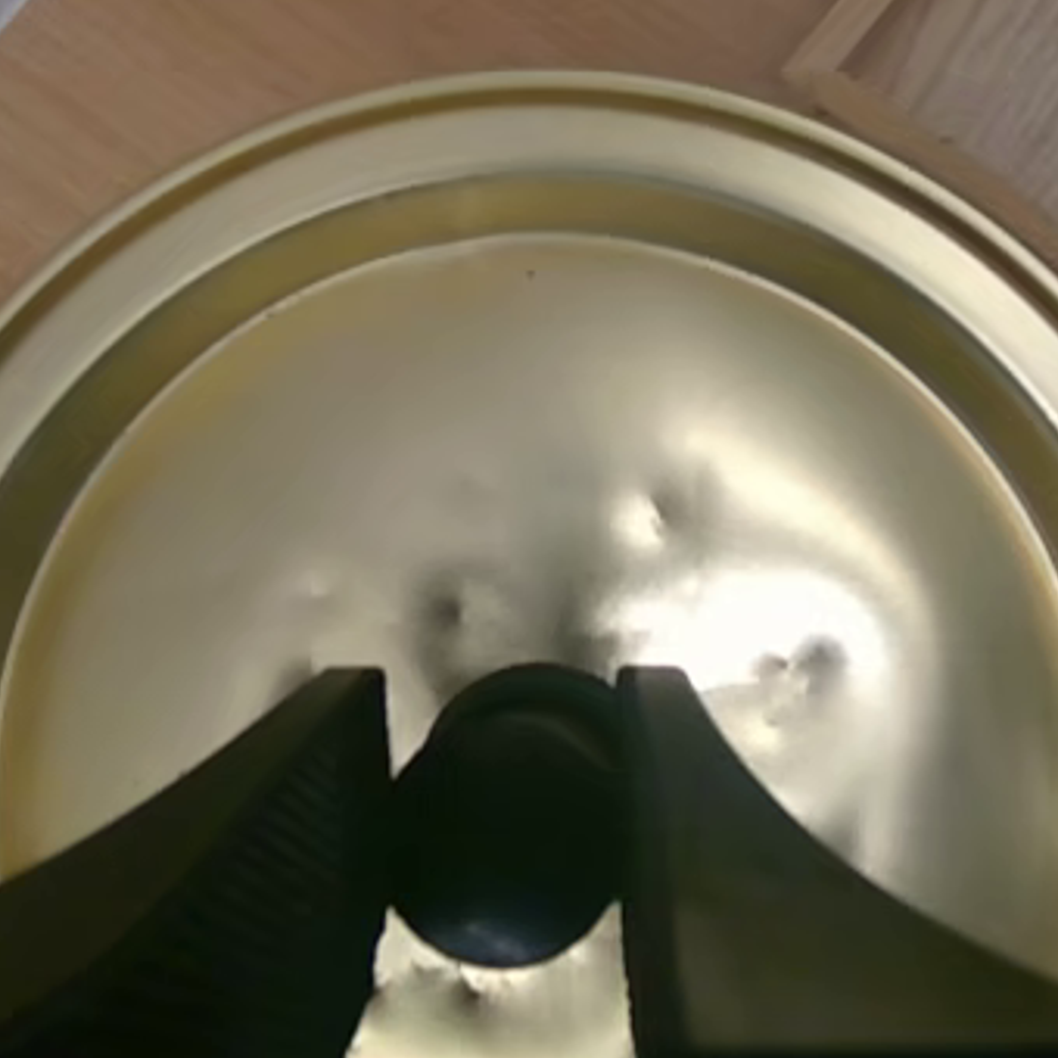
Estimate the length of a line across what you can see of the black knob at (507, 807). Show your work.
Physical size ~ 2.9 cm
Edges: (507, 670), (507, 969)
Size in the image = 969 - 670 = 299 px
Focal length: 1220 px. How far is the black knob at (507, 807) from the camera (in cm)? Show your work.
Depth = focal length * physical size / size in the image = 1220 * 2.9 / 299 = 11.8 cm
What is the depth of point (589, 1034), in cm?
13.7
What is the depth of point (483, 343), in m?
0.152
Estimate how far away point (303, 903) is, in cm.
9.7
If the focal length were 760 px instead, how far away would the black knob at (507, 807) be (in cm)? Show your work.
Depth = focal length * physical size / size in the image = 760 * 2.9 / 299 = 7.4 cm
